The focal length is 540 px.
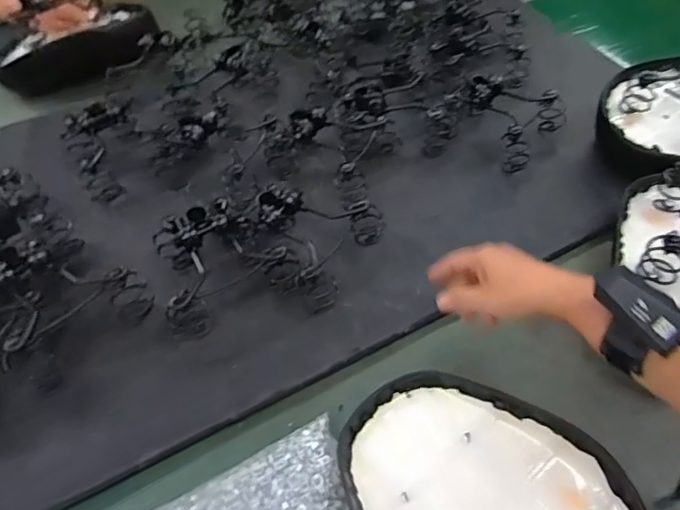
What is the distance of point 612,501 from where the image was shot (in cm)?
43.4

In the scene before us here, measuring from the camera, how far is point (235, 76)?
3.039 ft

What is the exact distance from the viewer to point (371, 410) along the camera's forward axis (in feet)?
1.733

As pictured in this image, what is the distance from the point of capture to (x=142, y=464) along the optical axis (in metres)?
0.577

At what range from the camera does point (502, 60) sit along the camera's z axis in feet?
3.019

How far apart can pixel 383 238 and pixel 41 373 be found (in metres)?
0.402

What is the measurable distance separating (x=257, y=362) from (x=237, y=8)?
818 millimetres

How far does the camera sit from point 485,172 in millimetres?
791

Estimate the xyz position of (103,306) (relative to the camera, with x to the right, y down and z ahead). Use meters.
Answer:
(-0.255, 0.056, 0.670)

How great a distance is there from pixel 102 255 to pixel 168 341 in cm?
17.8

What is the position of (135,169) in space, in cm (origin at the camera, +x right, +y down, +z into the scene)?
(-28.2, -12.4, 84.3)

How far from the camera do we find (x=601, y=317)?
40.4cm

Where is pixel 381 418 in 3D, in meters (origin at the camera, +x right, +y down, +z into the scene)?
(0.043, 0.155, 0.521)

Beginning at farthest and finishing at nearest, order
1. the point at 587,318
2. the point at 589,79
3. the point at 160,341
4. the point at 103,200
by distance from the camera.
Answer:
the point at 589,79
the point at 103,200
the point at 160,341
the point at 587,318

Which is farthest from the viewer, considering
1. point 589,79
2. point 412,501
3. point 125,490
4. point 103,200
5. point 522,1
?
point 522,1

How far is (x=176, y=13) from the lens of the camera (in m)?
1.154

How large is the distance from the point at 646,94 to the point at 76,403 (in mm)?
808

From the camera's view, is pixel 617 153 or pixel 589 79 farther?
pixel 589 79

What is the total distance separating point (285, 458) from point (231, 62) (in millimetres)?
631

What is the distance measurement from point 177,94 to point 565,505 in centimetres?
80.6

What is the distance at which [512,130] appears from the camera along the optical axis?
29.11 inches

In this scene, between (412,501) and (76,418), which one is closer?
(412,501)

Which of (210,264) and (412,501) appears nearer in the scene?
(412,501)
